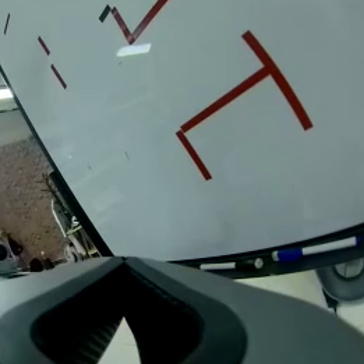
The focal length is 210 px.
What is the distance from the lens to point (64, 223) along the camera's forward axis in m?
3.27

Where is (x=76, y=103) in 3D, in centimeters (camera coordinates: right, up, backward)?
(-19.8, 14.8, -34.6)

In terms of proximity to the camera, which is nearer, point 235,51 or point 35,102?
point 235,51

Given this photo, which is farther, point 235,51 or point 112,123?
point 112,123

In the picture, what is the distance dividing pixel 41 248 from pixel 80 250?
6.058 feet

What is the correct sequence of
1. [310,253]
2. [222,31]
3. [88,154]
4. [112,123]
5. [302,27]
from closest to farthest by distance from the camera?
1. [302,27]
2. [222,31]
3. [310,253]
4. [112,123]
5. [88,154]

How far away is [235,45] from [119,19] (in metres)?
0.17

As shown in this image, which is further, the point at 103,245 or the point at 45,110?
the point at 103,245

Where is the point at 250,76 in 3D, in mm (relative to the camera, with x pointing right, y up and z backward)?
(80, 113, -218)

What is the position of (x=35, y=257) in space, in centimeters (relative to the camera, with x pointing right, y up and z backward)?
(-332.8, -192.2, -414.3)

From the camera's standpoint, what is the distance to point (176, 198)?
348mm

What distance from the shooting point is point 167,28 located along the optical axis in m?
0.22

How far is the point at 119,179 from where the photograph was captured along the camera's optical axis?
1.281ft

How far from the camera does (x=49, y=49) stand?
31.0 centimetres

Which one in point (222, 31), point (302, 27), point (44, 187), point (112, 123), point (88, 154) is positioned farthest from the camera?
point (44, 187)

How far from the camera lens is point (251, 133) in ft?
0.82

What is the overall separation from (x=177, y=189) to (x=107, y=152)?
15.1cm

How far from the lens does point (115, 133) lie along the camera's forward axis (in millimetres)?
339

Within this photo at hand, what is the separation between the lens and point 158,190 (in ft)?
1.17

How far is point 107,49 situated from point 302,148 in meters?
0.30

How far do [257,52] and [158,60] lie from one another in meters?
0.12

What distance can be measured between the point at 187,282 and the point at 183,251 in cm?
32.7

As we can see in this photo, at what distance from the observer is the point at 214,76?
23.3cm
